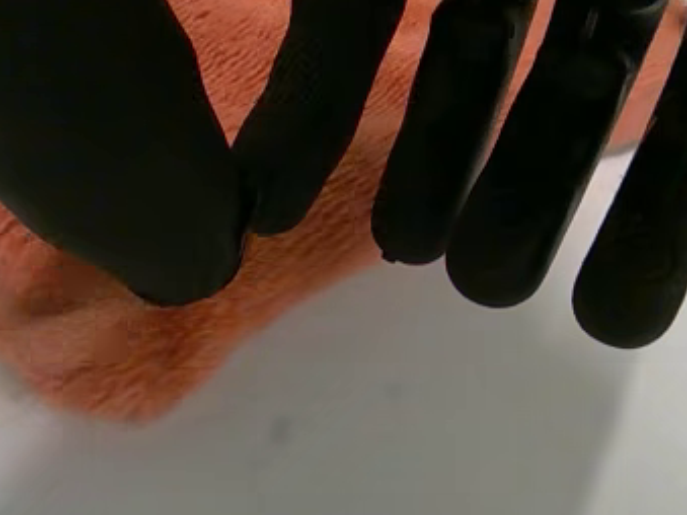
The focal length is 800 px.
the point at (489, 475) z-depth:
6 inches
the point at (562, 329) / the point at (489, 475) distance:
2 inches
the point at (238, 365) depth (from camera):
6 inches
